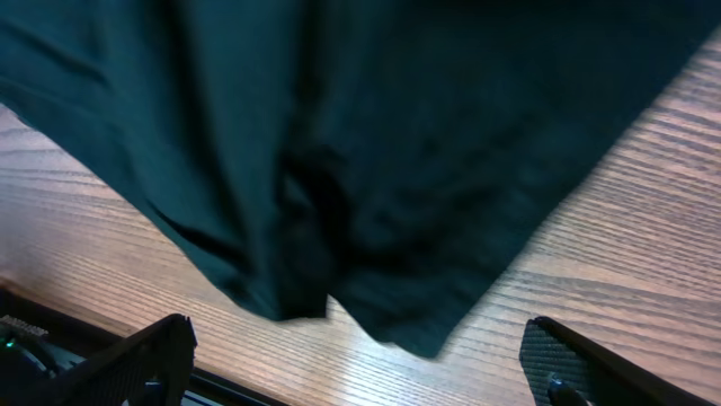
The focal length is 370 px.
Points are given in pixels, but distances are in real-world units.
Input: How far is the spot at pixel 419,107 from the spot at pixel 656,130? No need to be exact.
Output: 9 centimetres
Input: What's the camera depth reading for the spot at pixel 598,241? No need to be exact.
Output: 16 centimetres
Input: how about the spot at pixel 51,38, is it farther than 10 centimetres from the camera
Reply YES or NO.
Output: YES
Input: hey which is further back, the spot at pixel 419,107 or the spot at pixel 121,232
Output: the spot at pixel 121,232
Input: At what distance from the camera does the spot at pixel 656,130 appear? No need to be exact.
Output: 13 centimetres
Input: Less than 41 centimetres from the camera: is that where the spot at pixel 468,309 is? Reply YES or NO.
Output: YES
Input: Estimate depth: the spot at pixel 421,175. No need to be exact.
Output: 17 centimetres
